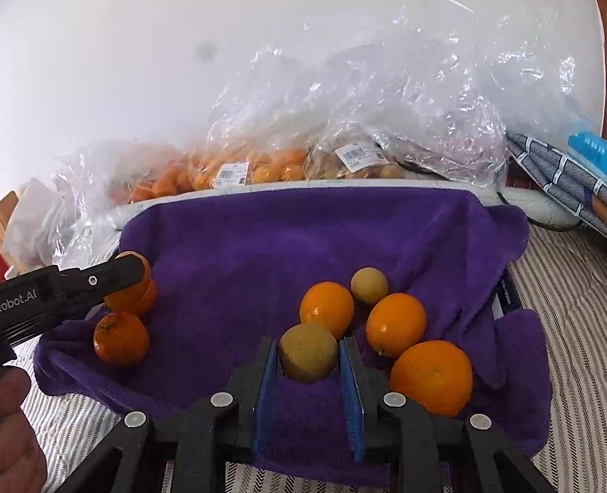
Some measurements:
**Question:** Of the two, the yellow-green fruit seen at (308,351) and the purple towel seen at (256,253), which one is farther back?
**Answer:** the purple towel

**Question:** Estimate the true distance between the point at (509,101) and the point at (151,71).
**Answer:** 19.3 inches

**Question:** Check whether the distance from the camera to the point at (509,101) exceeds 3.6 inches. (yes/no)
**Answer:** yes

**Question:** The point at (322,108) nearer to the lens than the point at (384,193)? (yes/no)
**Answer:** no

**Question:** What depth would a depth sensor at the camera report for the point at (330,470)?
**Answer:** 4.0 inches

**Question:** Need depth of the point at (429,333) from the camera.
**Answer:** 5.9 inches

